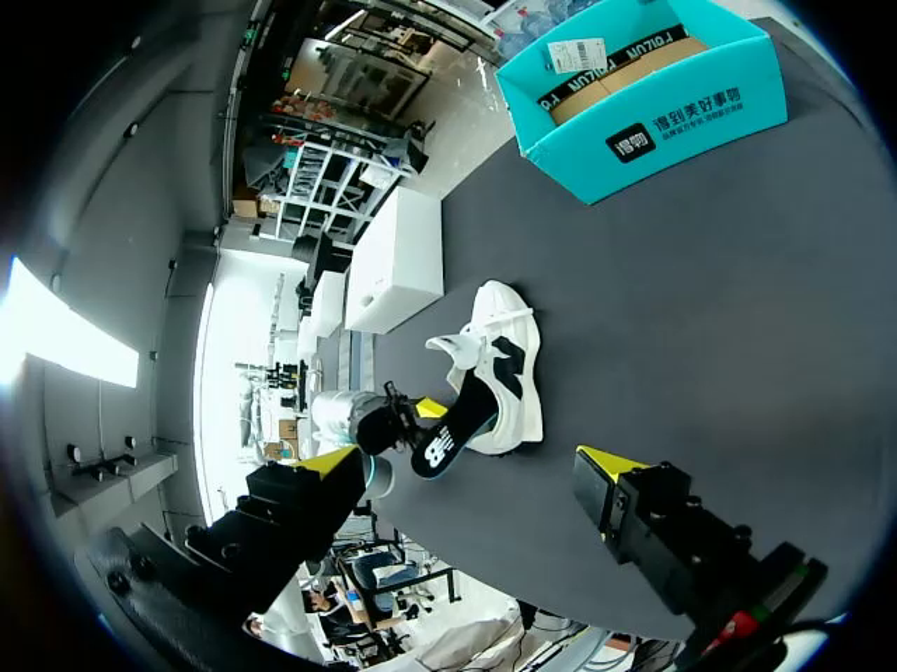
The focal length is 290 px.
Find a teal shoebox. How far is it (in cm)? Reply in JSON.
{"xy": [627, 136], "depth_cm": 25.4}
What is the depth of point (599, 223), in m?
0.389
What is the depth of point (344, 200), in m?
3.826
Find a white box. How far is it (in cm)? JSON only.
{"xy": [397, 258], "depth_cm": 63.3}
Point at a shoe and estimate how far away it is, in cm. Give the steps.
Position in the image: (496, 346)
Edges: (472, 310), (524, 440)
Size in pixels = √((524 − 472)² + (440 − 310)²) = 140 px
Actual size ≈ 23.2 cm
Depth = focal length × actual size / size in pixels = 290 × 23.2 / 140 = 48.1 cm
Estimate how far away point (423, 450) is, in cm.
35.1
